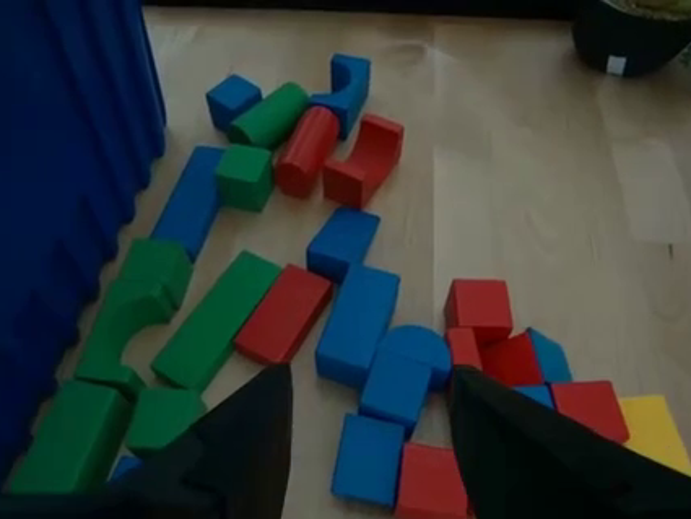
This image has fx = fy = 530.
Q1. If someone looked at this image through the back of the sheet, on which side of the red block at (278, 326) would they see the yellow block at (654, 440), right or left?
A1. left

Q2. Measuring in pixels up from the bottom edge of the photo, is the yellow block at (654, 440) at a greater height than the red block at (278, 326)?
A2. no

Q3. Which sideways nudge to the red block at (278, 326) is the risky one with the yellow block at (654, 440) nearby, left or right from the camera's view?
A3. right

